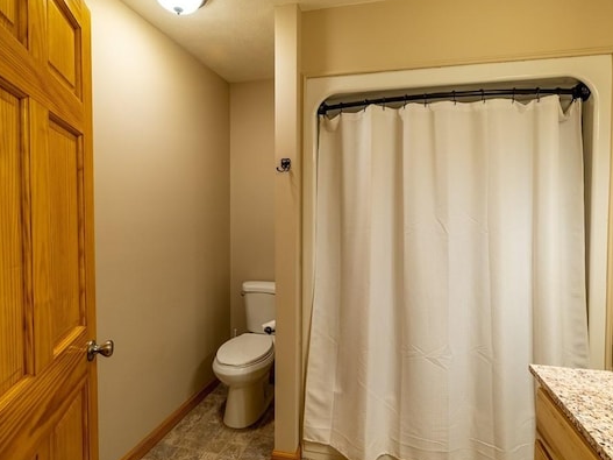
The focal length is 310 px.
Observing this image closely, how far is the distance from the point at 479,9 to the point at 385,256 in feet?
4.31

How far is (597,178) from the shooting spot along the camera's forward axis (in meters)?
1.33

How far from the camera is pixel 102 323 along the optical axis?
1.58 meters

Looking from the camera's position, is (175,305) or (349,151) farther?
(175,305)

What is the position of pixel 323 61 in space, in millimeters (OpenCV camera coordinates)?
(103, -920, 1669)

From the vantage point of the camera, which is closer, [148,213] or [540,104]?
[540,104]

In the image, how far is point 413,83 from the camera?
1.54 metres

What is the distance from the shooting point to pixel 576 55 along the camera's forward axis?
1.33m

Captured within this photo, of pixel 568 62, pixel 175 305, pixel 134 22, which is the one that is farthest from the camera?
pixel 175 305

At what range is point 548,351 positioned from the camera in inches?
54.9

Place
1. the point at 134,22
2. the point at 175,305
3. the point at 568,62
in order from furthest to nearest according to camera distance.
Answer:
the point at 175,305
the point at 134,22
the point at 568,62

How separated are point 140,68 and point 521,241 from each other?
2.23 meters

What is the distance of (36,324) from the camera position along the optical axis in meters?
0.74

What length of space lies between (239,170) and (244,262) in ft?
2.58

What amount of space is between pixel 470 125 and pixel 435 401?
142cm

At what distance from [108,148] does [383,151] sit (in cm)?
140

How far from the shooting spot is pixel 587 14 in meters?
1.32

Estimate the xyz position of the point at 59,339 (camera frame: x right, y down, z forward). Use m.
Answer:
(-0.66, 0.30, 0.88)

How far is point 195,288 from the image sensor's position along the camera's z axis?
2272mm

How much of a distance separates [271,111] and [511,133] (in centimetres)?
177

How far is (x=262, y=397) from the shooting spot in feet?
6.89

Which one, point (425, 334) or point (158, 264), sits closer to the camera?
point (425, 334)

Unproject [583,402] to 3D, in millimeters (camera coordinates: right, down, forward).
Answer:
(716, 445, 739)
